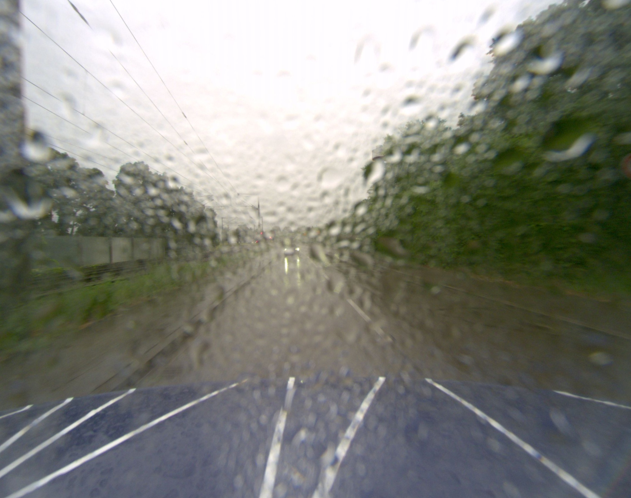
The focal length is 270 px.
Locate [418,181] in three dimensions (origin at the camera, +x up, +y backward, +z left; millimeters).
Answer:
(8727, -35773, -13087)

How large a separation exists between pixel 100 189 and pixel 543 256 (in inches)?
870

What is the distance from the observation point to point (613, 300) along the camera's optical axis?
242 inches

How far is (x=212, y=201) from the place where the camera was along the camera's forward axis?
108 ft

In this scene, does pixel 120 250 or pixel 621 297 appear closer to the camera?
pixel 621 297

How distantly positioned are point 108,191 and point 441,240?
2060 cm

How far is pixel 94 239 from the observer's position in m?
15.2

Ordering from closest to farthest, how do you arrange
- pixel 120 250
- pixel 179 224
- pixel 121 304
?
pixel 121 304, pixel 120 250, pixel 179 224

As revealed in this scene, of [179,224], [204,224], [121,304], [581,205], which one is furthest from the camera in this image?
[204,224]

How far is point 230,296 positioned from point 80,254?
497 inches

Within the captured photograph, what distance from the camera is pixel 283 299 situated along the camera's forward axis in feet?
23.9

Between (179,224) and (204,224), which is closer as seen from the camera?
(179,224)

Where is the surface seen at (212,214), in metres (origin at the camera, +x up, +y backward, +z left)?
(6.90, -51.30, 20.84)

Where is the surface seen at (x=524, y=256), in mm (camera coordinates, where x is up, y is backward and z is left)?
(-200, -8061, -5783)

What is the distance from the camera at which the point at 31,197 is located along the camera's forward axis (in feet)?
40.8

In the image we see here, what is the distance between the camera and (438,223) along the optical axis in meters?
12.3

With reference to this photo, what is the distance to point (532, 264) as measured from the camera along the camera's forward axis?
306 inches

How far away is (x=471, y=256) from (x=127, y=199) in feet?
84.2

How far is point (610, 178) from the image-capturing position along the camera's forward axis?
720 cm

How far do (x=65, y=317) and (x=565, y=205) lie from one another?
431 inches

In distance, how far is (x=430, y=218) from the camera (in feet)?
42.2

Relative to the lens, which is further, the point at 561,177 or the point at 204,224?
the point at 204,224

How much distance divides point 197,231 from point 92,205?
81.0 ft
